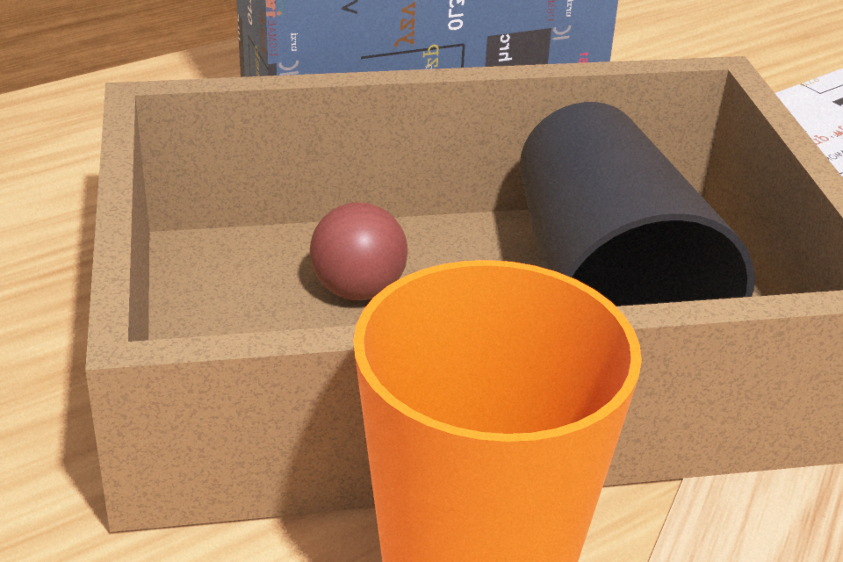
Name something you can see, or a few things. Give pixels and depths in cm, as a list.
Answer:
- ball [358,250]: 54.3 cm

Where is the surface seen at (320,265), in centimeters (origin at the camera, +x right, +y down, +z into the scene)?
(-4.3, -0.7, 55.1)

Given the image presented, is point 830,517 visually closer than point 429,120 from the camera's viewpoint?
Yes

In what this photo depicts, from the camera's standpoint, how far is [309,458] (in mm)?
455

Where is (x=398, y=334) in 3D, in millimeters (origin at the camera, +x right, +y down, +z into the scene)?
(-7, 17, 403)

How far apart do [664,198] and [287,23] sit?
0.707 feet

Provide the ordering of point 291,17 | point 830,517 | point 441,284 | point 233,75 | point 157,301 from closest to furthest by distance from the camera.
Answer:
point 441,284 < point 830,517 < point 157,301 < point 291,17 < point 233,75

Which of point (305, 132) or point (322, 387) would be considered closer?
point (322, 387)

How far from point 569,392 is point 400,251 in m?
0.16

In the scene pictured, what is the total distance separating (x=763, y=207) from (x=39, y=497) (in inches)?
13.04

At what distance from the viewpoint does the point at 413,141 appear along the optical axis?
60.3 cm

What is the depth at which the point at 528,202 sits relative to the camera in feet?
1.87

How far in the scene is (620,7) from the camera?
849 mm

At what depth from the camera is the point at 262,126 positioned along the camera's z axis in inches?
23.07

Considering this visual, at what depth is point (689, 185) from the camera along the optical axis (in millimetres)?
524

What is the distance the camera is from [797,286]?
550 mm

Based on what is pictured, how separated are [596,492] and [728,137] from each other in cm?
28.1

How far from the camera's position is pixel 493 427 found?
43.7 centimetres
